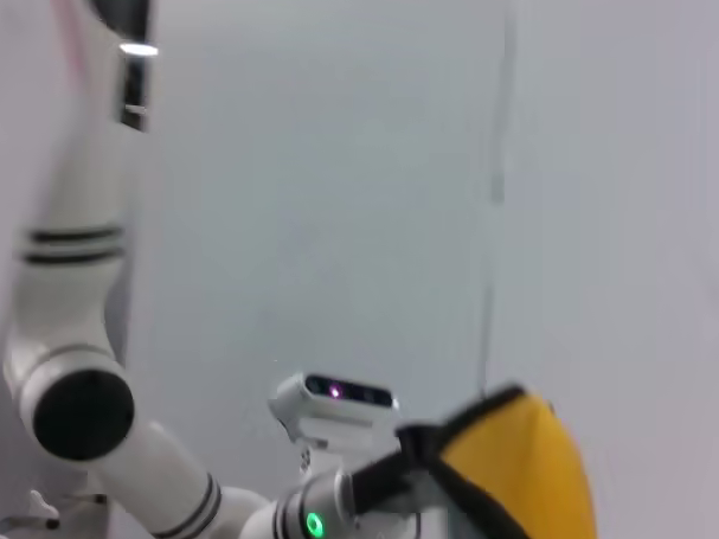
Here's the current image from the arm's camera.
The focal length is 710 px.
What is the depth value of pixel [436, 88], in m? 0.768
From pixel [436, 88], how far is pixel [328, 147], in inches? 5.2
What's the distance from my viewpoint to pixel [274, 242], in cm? 77.1
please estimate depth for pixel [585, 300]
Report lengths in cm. 76.8
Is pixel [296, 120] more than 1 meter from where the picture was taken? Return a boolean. false
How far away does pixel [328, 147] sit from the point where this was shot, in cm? 77.0
